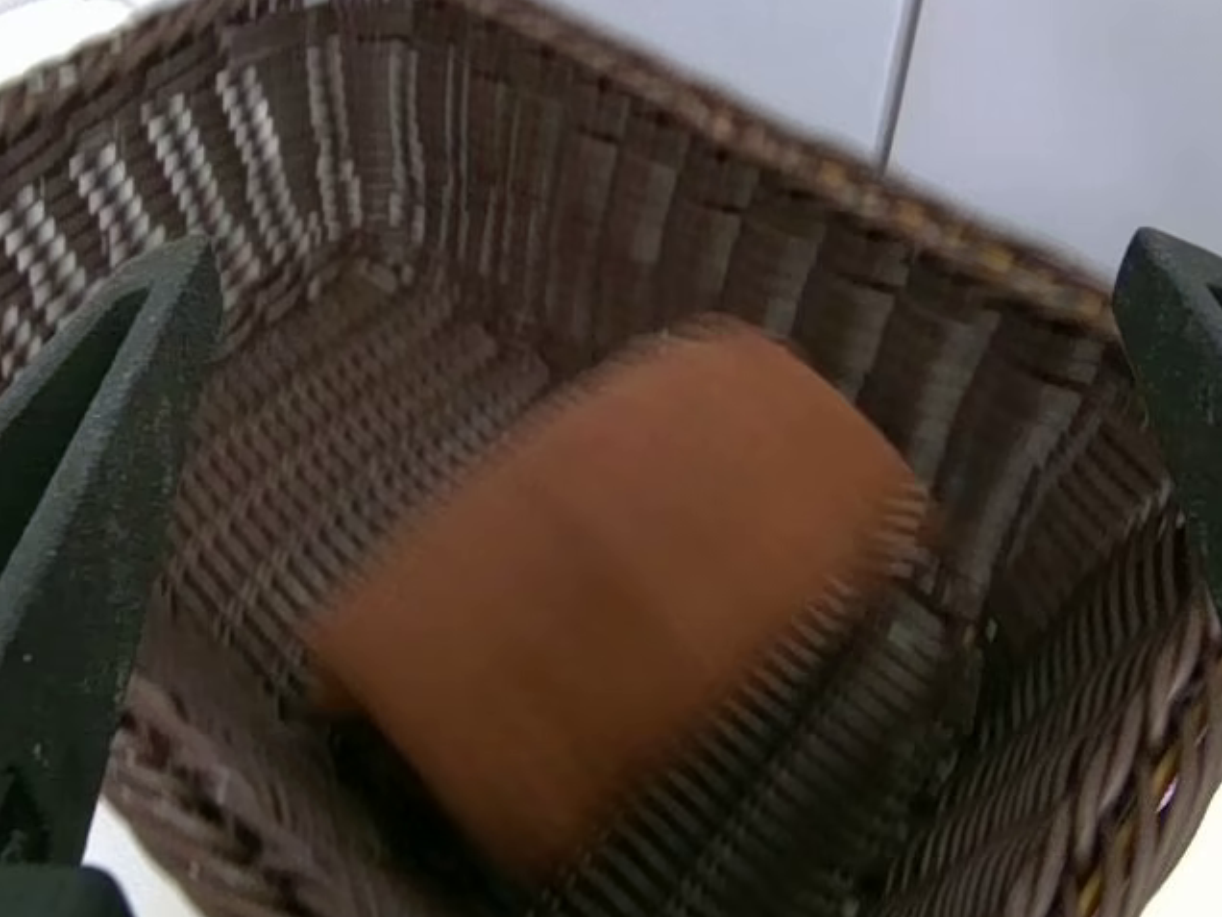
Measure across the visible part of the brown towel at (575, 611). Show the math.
Actual span ≈ 12.1 cm
Endpoints: (411, 764), (824, 381)
Apparent span = √((824 - 411)² + (764 - 381)²) = 563 px
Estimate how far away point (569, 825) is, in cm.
22.8
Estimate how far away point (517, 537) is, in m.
0.25
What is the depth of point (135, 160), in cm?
33.2
